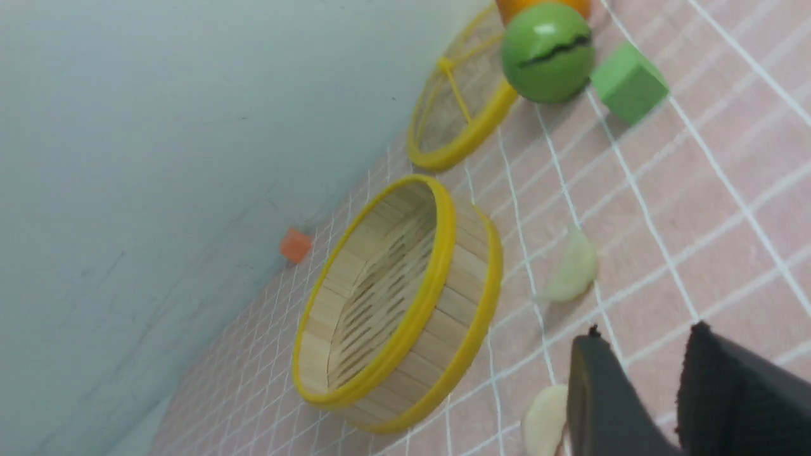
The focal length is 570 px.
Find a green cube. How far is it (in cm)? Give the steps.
Pixel: (629, 83)
Opposite edges: (605, 61), (653, 108)
Size in the image = √((653 − 605)² + (108 − 61)²) = 67 px
Physical size ≈ 4.7 cm
Depth = focal length × physical size / size in the image = 570 × 4.7 / 67 = 40.0 cm
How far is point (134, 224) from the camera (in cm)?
86.3
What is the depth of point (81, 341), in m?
0.977
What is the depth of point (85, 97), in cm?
73.6
